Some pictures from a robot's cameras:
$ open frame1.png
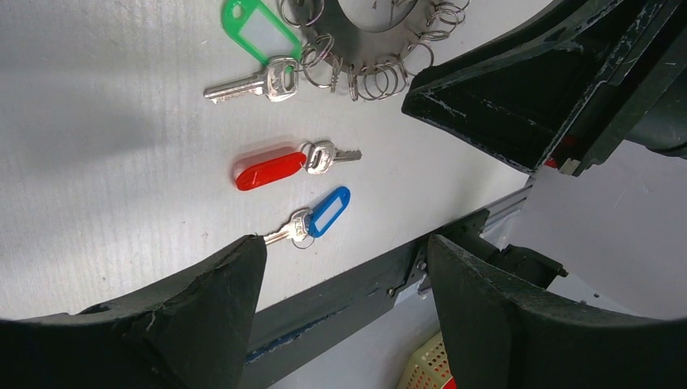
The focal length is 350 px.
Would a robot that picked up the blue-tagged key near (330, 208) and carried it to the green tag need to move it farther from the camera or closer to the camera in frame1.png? closer
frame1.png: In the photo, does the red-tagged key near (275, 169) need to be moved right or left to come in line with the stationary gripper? right
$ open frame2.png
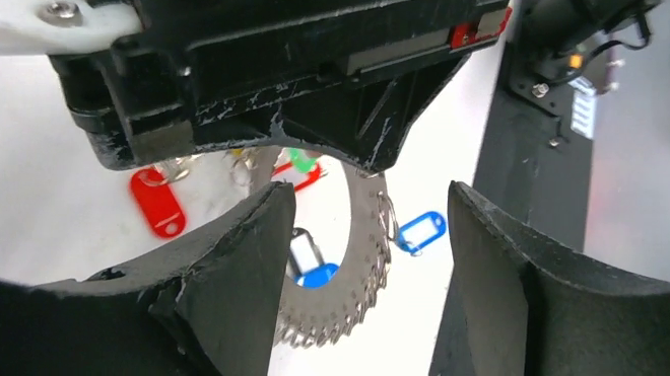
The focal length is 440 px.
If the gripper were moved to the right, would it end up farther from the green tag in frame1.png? yes
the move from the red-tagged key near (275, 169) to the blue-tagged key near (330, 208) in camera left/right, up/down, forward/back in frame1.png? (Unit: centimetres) 2.9 to the right; 2.5 down; 5.8 forward
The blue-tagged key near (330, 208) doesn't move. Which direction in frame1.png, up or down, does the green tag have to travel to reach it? down
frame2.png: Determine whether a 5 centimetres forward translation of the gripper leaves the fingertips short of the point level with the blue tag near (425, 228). yes
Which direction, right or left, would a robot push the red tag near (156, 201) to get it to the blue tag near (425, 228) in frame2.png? right
